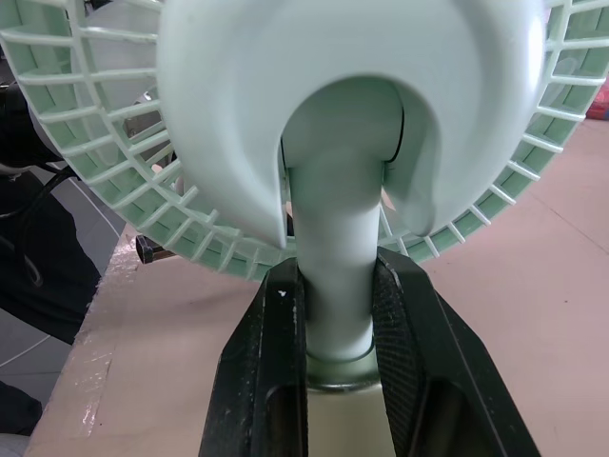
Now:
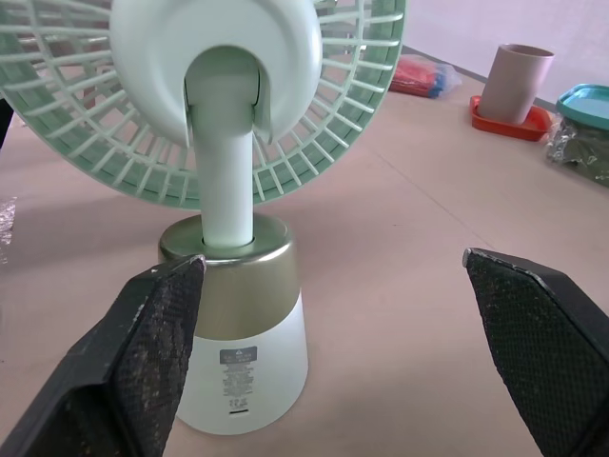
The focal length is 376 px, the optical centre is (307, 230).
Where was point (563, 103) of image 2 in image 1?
out of view
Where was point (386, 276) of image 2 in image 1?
[552, 381]
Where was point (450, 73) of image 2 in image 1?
out of view
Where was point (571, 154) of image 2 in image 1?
out of view
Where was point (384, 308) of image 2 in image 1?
[551, 435]
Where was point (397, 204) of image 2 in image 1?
[564, 270]
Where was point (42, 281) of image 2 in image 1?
[155, 326]
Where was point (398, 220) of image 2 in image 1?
[566, 295]
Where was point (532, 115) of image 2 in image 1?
out of view
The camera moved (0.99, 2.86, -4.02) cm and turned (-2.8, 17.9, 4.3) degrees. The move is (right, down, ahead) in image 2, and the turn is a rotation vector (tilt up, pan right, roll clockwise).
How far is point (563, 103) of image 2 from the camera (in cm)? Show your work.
In image 1: out of view, so can't triangulate
Depth by eye ~ 40.4 cm
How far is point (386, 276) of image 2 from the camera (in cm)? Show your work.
In image 1: (552, 381)
Lens distortion: small
Corrected for the turn = (552, 381) rotated by (2.8, -17.9, -4.3) degrees = (415, 330)
Disparity in y = 330 - 276 = 54 px
Pixels from centre = 330 - 230 = 100 px
Depth = (focal length * move down - pixels from centre * move ahead) / disparity = (376 * 2.86 - 100 * (-4.02)) / 54 = (1075.36 - (-402)) / 54 = 1477.36 / 54 = 27.4 cm
